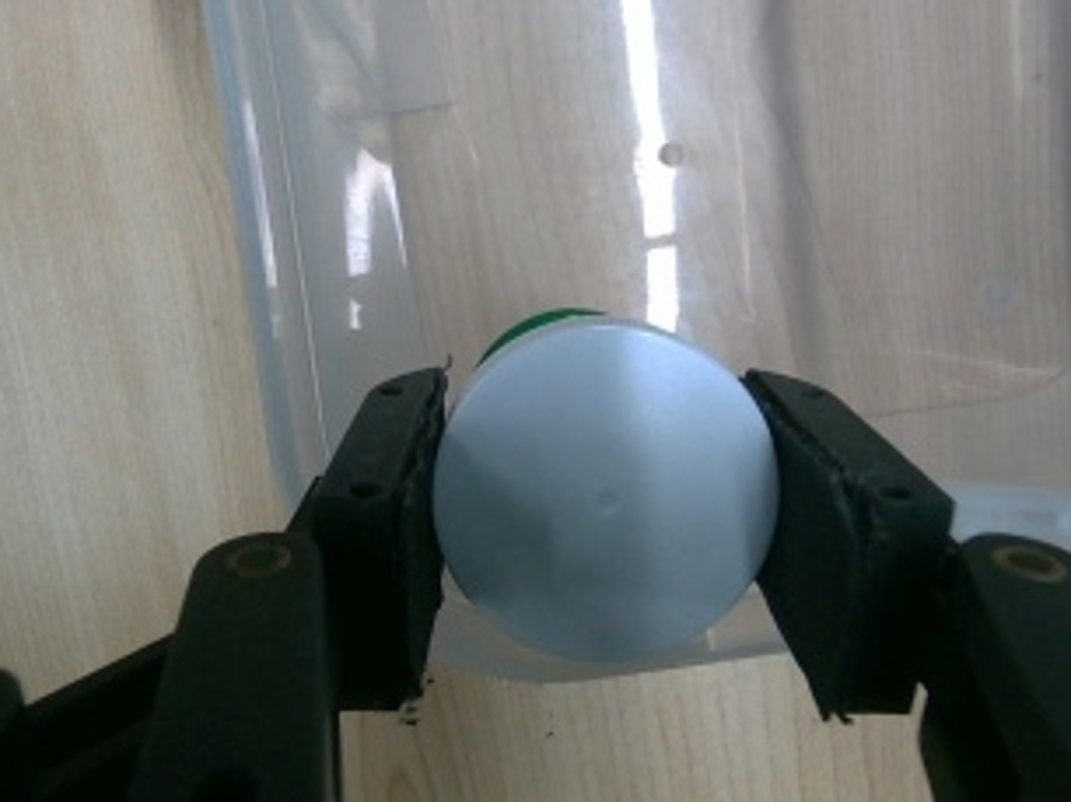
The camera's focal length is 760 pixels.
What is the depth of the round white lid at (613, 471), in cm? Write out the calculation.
Actual span ≈ 3.9 cm
Opposite edges: (528, 643), (680, 339)
Span in pixels = √((680 − 528)² + (643 − 339)²) = 340 px
Depth = focal length × actual span / span in pixels = 760 × 3.9 / 340 = 8.7 cm
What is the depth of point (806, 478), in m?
0.081
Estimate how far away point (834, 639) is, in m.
0.075
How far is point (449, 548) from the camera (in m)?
0.088
